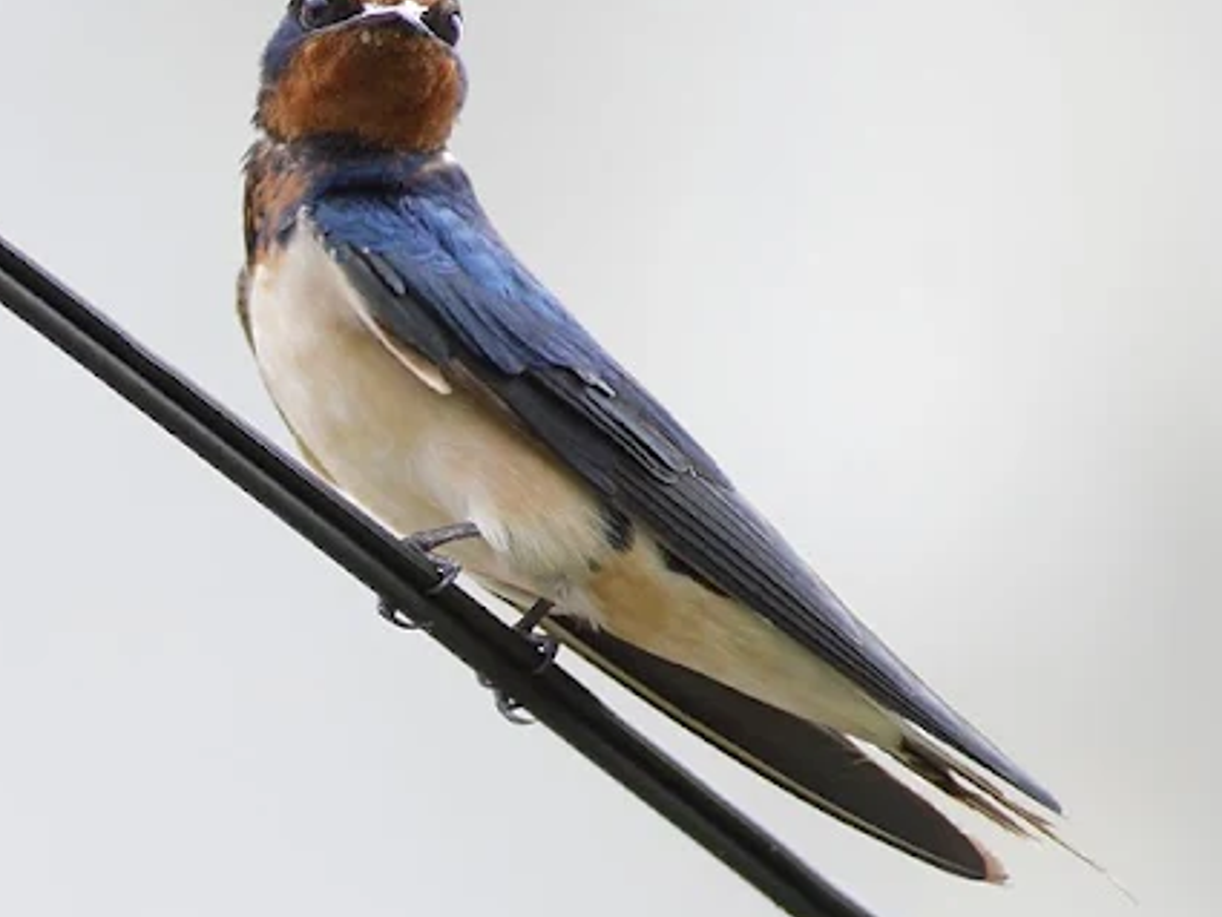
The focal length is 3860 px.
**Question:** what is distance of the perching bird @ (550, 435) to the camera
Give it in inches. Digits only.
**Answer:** 17.6

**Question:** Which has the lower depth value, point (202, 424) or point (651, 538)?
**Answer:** point (202, 424)

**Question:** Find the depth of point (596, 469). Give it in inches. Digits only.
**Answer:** 17.6

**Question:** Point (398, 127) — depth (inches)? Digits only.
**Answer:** 18.6

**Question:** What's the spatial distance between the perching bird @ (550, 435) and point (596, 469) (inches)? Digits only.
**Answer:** 0.3

